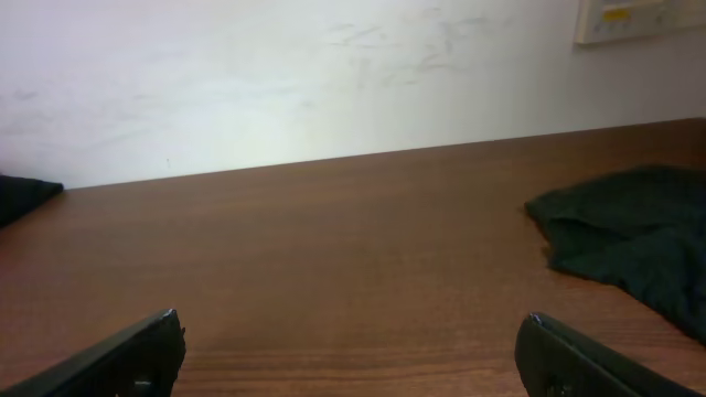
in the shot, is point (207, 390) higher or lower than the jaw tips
Lower
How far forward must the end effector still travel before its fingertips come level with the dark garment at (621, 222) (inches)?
Around 10.1 inches
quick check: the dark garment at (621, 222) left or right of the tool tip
Right
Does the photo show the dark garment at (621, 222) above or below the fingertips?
Above
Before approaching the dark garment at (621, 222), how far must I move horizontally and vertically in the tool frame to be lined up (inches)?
Right: 11.1 inches, down: 4.2 inches
